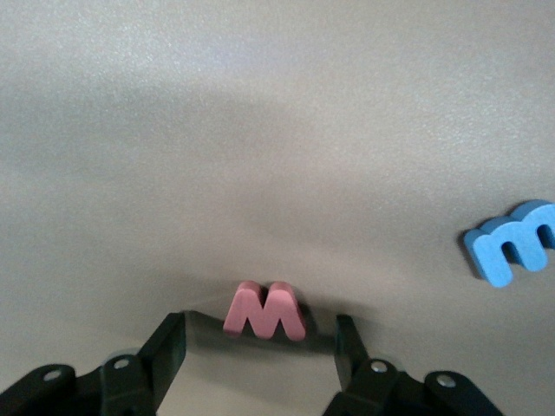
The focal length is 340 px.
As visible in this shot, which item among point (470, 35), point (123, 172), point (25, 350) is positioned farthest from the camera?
point (25, 350)

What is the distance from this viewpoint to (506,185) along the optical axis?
0.430 feet

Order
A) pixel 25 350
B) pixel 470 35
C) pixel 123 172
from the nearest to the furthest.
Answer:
pixel 470 35, pixel 123 172, pixel 25 350

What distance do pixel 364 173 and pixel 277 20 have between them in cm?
6.6

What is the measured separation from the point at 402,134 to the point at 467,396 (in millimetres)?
90

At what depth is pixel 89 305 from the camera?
0.15 meters

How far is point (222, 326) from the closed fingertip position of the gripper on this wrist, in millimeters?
22

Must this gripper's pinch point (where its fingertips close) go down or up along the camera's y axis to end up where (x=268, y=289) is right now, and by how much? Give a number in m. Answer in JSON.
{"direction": "up", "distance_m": 0.028}

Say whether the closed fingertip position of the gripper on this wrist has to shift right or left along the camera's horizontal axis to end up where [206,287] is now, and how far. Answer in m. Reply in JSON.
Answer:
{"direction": "left", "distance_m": 0.022}

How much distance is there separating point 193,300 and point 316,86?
0.345 ft

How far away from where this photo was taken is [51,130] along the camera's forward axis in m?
0.14

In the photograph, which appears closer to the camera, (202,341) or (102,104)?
(102,104)

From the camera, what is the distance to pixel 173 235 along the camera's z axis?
0.474 feet

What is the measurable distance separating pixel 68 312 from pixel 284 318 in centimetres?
10.2

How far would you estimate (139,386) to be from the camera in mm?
94

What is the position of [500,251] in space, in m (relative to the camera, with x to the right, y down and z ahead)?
(0.086, 0.016, 0.129)

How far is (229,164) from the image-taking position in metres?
0.14

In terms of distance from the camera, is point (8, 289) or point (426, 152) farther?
point (8, 289)

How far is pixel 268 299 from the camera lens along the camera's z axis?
0.14 meters

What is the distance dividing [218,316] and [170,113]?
90 millimetres

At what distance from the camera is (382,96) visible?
0.415 ft

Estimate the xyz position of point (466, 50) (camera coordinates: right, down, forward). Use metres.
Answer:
(0.068, -0.059, 0.121)

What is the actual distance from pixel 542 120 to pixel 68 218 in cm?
19.6

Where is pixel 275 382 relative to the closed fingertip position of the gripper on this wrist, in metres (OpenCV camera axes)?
(0.008, 0.019, -0.006)

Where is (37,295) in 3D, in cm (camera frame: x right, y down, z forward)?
(-11.4, 3.9, 15.6)

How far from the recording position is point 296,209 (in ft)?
0.45
